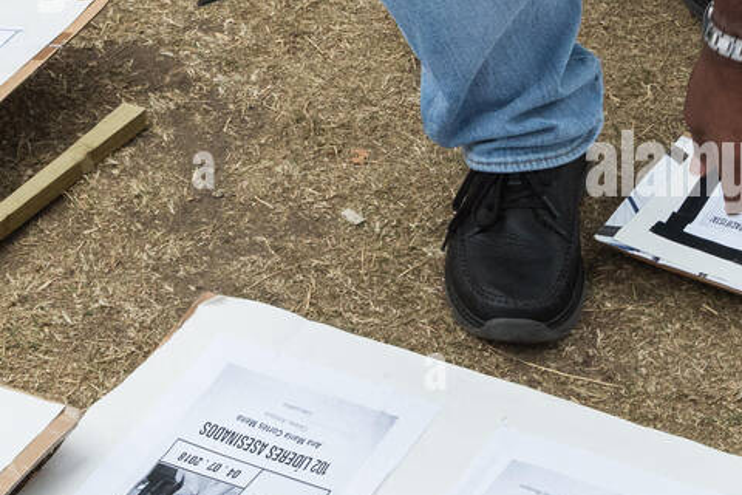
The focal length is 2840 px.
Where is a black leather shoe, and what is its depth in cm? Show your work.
Location: (518, 254)
Edges: (503, 339), (532, 170)
Span in pixels = sqrt((532 - 503)^2 + (339 - 170)^2) = 171 px
Physical span: about 14.8 cm
Distance from the camera = focal length * physical span / span in pixels = 2840 * 14.8 / 171 = 245.8 cm
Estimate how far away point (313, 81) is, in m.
2.696
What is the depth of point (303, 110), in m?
2.668
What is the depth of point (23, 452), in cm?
227.2
